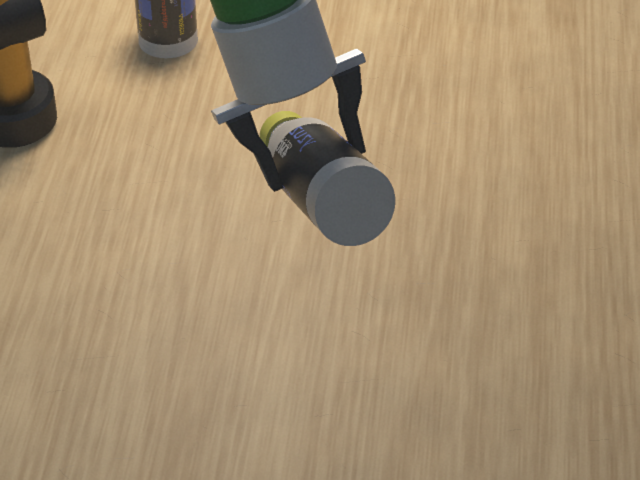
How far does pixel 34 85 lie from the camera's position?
1408mm

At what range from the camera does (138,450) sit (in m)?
1.17

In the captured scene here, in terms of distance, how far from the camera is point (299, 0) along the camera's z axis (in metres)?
0.87

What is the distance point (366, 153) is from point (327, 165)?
534 millimetres

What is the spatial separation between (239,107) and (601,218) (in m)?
0.53

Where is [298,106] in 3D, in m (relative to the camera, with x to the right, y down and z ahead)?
(-0.019, -0.117, 1.443)

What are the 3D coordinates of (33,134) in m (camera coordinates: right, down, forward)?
(-0.242, -0.089, 1.397)

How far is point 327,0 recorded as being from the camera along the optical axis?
1.56m

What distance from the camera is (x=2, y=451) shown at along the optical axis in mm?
1164

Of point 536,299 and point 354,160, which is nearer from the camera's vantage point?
point 354,160

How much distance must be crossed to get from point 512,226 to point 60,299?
14.35 inches

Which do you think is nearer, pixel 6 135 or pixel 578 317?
pixel 578 317

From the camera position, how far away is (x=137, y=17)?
1482 millimetres

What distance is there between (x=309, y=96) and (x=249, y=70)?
0.59 m

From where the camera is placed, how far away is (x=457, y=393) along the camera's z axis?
1.20m

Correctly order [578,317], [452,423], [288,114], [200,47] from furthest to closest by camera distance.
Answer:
[200,47], [578,317], [452,423], [288,114]

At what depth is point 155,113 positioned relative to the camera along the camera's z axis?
1436 millimetres

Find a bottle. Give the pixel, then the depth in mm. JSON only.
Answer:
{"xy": [329, 179], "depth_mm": 854}
